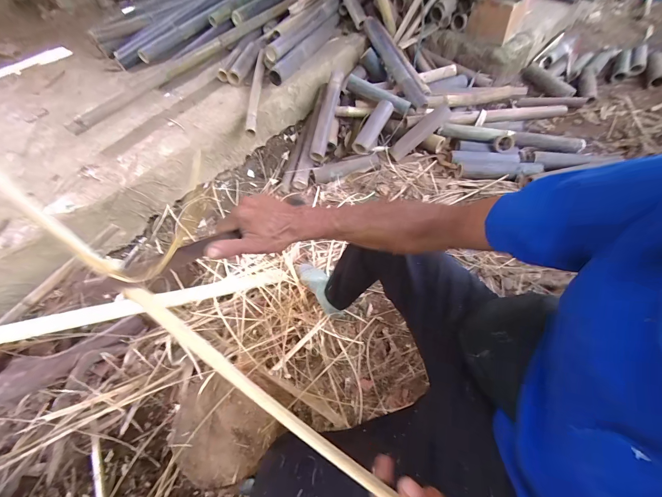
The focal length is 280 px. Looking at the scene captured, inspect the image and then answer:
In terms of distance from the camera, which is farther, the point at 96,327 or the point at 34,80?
the point at 34,80

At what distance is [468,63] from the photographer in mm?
1593

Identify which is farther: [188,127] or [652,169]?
[188,127]

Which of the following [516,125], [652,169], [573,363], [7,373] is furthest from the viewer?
[516,125]

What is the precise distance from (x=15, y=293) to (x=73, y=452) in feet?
1.921

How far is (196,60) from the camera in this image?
55.78 inches

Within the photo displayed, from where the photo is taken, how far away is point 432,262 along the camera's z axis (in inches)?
22.63

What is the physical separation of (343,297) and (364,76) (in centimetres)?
128.7

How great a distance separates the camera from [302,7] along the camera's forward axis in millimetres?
1608

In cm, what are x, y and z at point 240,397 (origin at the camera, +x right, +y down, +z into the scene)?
(-22.9, 37.6, 71.2)

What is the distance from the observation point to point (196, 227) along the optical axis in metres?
1.239

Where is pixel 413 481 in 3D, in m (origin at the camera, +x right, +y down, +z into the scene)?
(0.073, 0.207, 0.251)

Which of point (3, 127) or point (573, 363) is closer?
point (573, 363)

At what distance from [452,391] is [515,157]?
1257 millimetres

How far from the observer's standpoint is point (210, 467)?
2.181ft

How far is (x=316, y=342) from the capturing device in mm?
952

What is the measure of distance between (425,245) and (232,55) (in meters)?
1.672

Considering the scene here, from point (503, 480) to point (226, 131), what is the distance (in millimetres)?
1402

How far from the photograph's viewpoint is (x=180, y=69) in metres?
1.387

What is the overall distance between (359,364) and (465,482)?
21.17 inches

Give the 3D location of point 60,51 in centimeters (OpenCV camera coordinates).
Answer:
(-159.0, -115.3, 165.4)

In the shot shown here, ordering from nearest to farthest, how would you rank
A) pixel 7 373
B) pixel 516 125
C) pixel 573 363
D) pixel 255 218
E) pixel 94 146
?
pixel 573 363
pixel 255 218
pixel 7 373
pixel 94 146
pixel 516 125

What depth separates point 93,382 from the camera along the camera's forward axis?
89.8 centimetres
